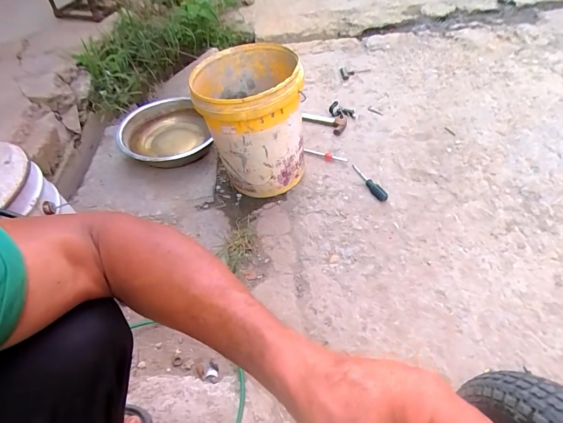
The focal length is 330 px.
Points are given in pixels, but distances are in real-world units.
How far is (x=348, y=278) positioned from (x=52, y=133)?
1.18m

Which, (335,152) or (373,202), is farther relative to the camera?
(335,152)

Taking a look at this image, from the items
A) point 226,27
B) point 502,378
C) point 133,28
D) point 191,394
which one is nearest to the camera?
point 502,378

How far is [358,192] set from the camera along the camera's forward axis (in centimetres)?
106.6

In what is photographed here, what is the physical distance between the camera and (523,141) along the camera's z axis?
3.838 ft

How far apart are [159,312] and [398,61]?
1.71 m

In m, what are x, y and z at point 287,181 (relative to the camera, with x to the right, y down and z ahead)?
(0.019, -0.100, 1.063)

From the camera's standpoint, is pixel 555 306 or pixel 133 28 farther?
pixel 133 28

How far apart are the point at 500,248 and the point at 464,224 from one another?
4.31 inches

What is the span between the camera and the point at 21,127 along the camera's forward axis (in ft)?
3.82

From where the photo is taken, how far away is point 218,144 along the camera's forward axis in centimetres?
94.5

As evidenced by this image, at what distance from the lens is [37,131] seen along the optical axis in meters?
1.18

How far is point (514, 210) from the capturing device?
3.163ft

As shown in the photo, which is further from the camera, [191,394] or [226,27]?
[226,27]

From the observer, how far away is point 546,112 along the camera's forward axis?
126.0 cm

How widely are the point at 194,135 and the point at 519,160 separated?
3.835 ft

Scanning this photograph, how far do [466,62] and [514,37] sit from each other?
43.5 cm

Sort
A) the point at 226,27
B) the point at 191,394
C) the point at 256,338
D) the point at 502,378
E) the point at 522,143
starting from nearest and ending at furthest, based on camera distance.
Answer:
the point at 256,338, the point at 502,378, the point at 191,394, the point at 522,143, the point at 226,27

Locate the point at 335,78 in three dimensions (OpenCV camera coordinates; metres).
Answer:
(0.262, -0.642, 1.569)

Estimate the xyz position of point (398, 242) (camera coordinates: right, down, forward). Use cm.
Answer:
(33.1, 8.7, 91.7)

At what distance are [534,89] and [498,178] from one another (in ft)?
2.08

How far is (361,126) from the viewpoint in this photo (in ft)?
4.32

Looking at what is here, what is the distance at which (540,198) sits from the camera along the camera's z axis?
3.214 feet
